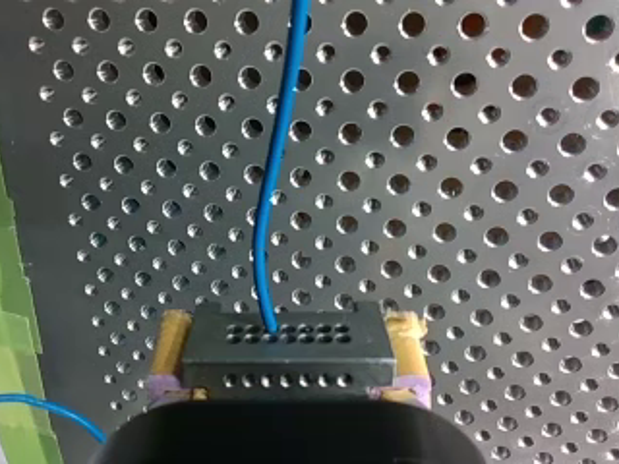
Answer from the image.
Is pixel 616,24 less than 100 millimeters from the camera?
nope
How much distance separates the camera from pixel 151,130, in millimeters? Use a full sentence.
In this image, the depth of pixel 151,130 is roughly 246 millimeters.
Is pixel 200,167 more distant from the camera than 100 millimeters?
yep
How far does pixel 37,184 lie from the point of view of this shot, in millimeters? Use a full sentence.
Relative to the camera, pixel 37,184 sits at a depth of 270 millimeters.
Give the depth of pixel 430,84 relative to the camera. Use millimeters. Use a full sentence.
From where the picture was taken, pixel 430,84 is about 217 millimeters away.
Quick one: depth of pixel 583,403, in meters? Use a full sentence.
The camera sees pixel 583,403 at a depth of 0.271 meters.
